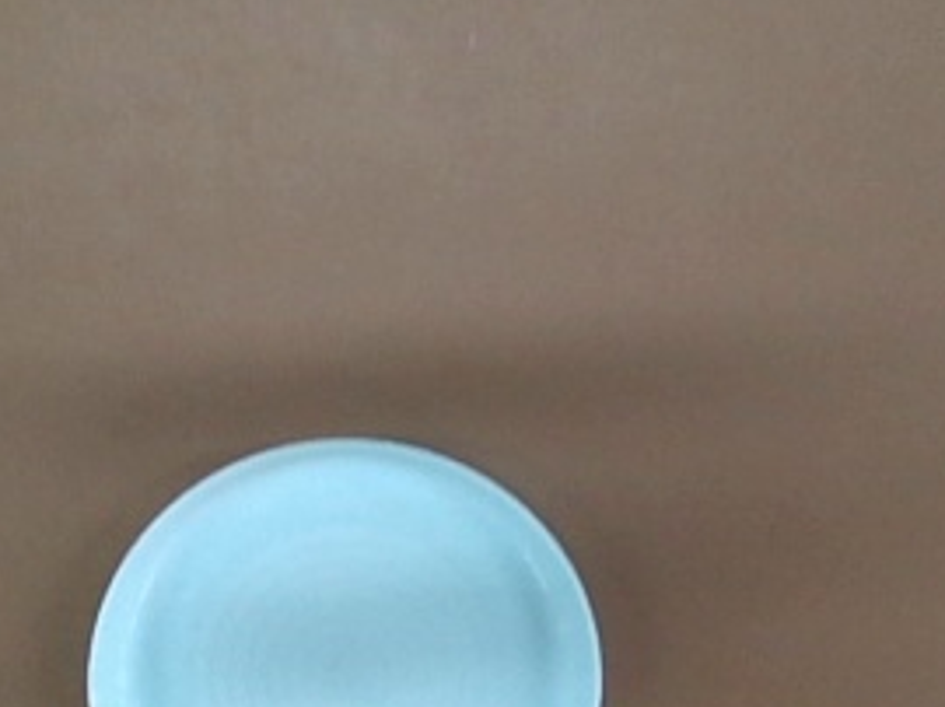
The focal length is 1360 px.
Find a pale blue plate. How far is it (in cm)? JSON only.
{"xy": [344, 649], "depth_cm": 49.8}
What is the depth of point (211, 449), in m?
0.484
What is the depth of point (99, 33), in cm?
45.3
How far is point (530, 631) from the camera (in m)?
0.500
